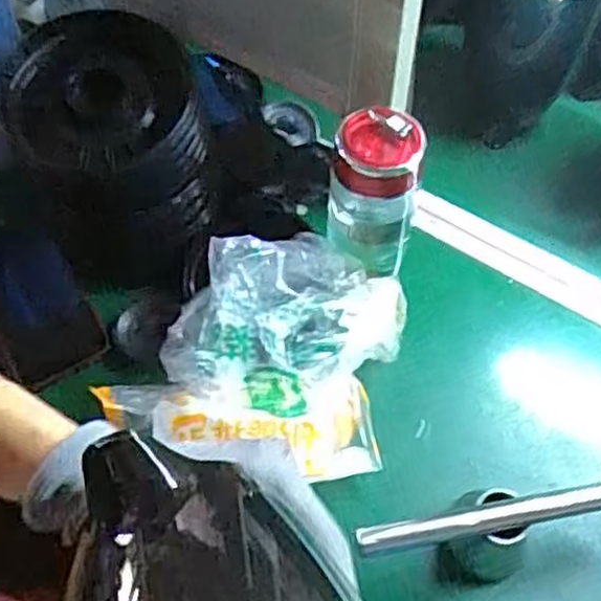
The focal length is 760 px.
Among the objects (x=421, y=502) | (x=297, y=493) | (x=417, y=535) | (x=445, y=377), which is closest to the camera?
(x=297, y=493)

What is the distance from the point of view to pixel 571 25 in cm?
69.8

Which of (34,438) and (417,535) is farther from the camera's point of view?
(417,535)

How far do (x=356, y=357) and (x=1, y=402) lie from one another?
27.9 cm

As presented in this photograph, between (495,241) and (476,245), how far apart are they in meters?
0.028

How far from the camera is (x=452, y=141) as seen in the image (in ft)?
2.690

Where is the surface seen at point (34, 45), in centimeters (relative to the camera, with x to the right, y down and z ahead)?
(-20.6, -19.8, 59.6)

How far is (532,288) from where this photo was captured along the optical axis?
2.297 ft

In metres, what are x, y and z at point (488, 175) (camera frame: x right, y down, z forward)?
(0.204, -0.136, 0.806)

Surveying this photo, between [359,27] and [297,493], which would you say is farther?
[359,27]

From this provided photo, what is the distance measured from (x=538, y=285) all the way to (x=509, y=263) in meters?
0.034

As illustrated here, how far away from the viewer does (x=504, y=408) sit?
2.058 ft

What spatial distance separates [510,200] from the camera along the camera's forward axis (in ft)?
2.584

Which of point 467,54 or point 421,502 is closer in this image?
point 421,502

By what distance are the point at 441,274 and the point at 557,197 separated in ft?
0.596

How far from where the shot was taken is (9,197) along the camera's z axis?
67.9 centimetres

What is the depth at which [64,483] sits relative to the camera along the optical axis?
1.077ft

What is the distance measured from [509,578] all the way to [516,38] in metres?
0.507

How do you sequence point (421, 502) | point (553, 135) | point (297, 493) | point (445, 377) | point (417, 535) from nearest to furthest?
point (297, 493) < point (417, 535) < point (421, 502) < point (445, 377) < point (553, 135)

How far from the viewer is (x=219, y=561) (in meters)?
0.338

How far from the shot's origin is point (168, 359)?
56.1 centimetres

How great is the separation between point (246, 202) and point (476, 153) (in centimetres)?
28.5

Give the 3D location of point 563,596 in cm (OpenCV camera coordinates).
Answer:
(18.9, 21.1, 54.8)
